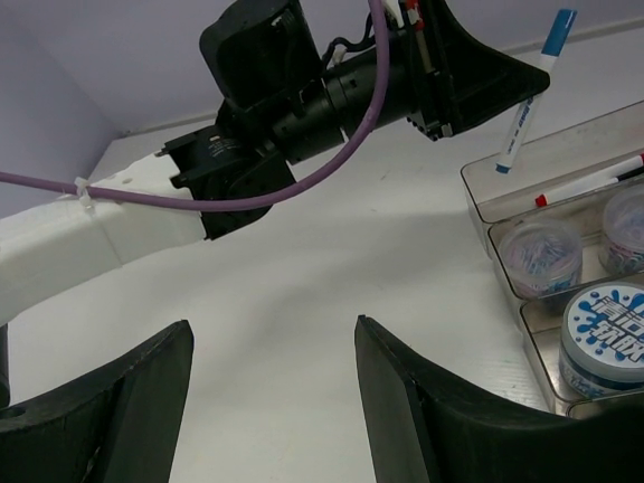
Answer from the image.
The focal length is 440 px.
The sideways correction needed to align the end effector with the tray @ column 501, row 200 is 0.224 m right.
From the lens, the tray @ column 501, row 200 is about 0.449 m away.
